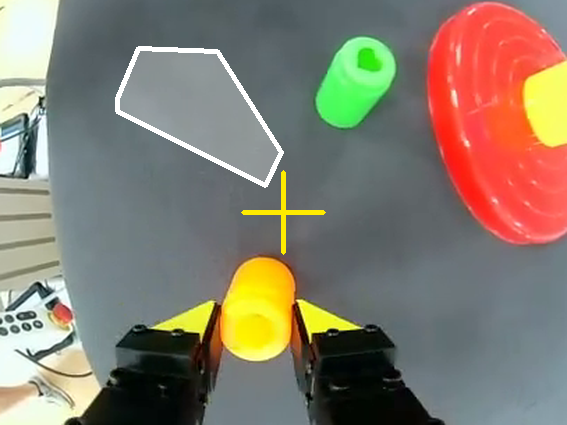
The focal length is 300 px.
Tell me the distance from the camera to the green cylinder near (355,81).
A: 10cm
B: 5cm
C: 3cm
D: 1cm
A
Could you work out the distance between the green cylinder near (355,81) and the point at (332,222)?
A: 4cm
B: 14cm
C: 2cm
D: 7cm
D
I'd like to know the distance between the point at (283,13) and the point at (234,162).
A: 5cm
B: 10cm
B
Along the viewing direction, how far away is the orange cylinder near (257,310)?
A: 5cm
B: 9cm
B
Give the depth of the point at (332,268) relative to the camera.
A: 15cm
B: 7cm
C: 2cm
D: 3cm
A
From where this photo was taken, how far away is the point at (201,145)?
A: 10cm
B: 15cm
B
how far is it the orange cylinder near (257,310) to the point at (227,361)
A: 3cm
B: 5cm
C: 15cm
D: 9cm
D
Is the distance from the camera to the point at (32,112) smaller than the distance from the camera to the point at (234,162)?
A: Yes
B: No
B
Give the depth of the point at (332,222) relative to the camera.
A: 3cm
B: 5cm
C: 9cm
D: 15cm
D
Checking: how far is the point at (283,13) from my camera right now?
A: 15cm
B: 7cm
A
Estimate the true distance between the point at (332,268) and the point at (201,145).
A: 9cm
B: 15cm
A
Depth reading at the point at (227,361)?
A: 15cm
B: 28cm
A
